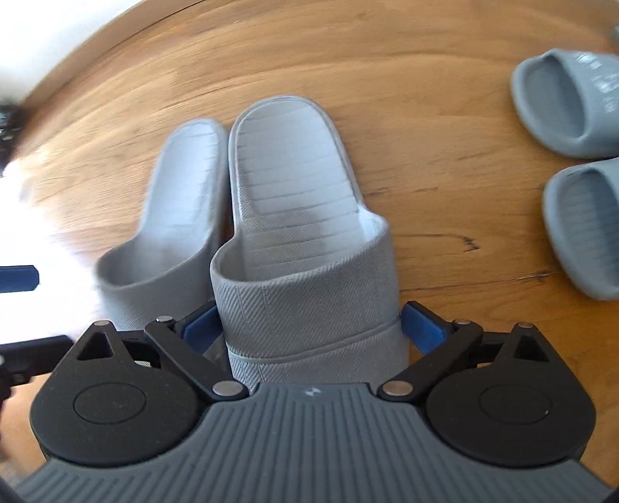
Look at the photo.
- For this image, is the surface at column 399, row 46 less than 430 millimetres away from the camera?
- yes
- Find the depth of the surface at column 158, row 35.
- Around 257 millimetres.
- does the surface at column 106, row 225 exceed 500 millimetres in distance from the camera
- no
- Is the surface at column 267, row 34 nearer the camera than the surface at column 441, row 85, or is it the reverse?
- The surface at column 441, row 85 is nearer the lens.
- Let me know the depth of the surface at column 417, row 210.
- Close to 159 millimetres.
